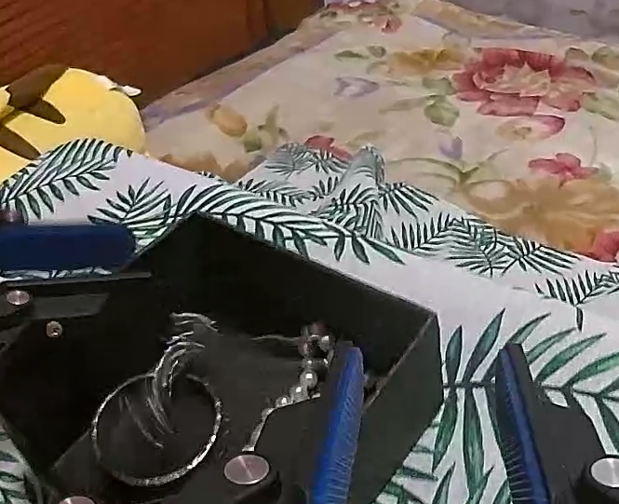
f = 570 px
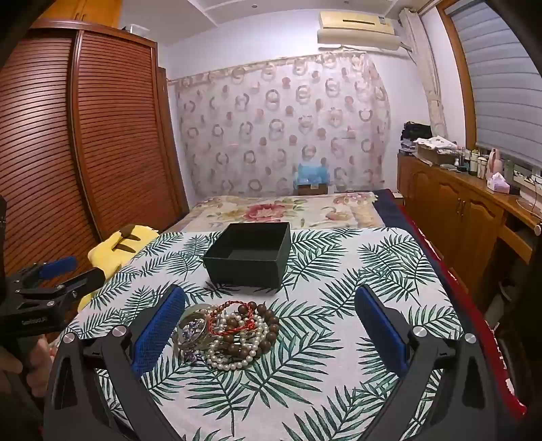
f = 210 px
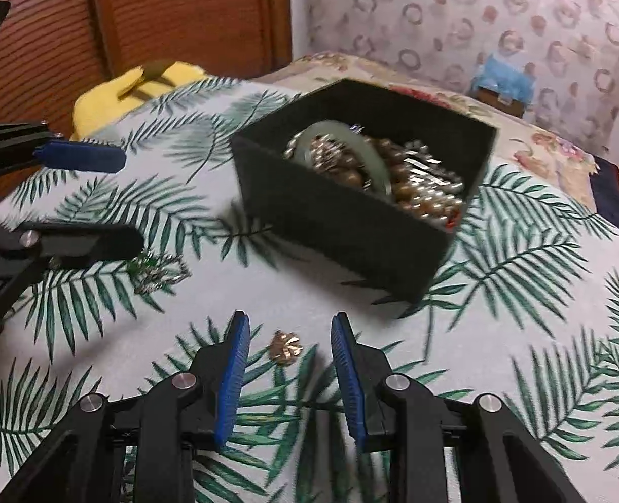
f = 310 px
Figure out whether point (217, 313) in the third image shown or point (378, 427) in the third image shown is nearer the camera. point (378, 427) in the third image shown
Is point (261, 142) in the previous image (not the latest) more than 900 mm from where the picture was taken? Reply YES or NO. YES
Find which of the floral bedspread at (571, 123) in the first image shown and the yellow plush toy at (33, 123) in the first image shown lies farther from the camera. the floral bedspread
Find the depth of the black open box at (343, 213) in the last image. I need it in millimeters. 144 mm
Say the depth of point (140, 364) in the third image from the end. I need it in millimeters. 253 mm
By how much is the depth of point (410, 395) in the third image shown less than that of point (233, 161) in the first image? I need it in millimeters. 827 mm
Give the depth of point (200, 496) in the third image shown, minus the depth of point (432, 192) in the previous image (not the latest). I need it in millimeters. -1194 mm
